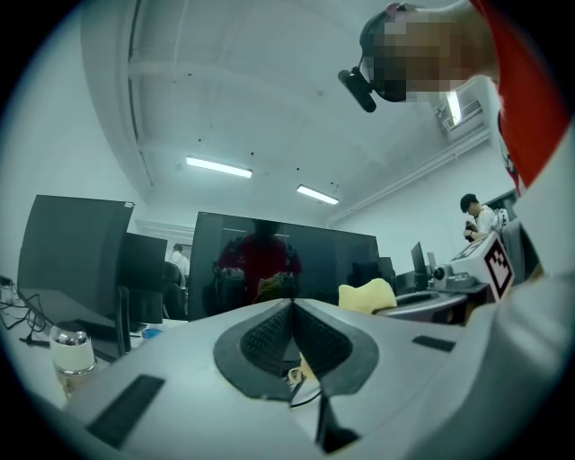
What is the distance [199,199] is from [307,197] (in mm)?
3003

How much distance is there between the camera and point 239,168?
219.5 centimetres

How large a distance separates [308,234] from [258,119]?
8.265ft

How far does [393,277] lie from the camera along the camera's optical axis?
1033 mm

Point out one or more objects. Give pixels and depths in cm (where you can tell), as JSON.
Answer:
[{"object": "cloth", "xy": [367, 294], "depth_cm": 13.2}, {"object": "monitor", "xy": [278, 265]}]

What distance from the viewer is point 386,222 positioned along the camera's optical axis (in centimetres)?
290.0

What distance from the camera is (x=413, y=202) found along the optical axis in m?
2.359

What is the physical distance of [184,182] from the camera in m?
2.955

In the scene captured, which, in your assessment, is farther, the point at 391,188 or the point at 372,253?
the point at 391,188

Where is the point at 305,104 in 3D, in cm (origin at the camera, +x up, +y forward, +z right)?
(199.6, 170.1, 27.4)

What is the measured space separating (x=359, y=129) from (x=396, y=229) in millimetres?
2308

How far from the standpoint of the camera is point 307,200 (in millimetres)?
4064

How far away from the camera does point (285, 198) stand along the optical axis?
3865mm

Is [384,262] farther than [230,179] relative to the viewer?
No

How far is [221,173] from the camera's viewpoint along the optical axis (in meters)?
2.912

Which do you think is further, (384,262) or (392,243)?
(392,243)

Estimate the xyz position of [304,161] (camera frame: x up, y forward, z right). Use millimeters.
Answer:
(1516, 2809, 340)

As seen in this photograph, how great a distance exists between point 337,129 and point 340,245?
2.608 m
